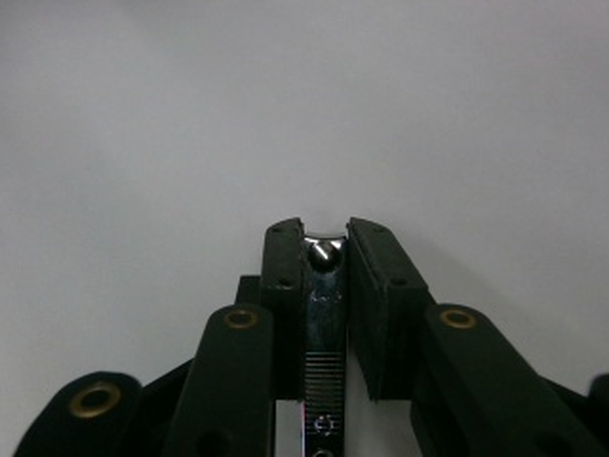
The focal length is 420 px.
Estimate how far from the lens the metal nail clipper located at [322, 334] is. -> 8.6 cm
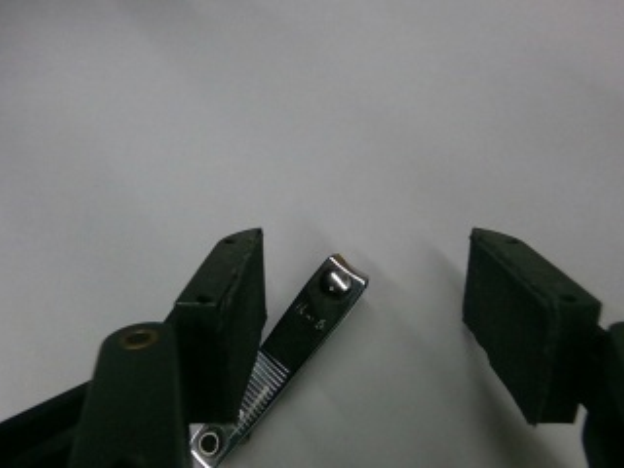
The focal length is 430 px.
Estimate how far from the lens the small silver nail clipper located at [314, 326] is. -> 10.1 cm
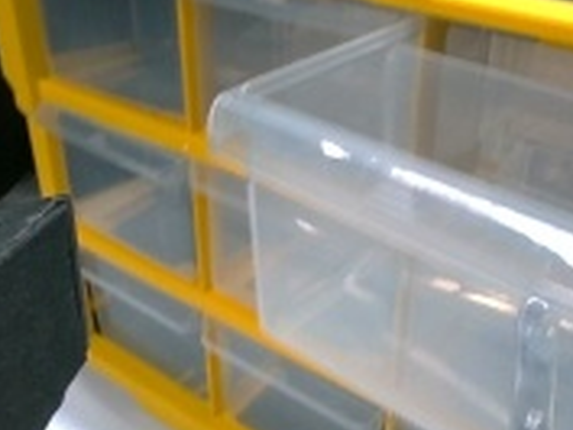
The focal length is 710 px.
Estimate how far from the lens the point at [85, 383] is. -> 50.4 cm
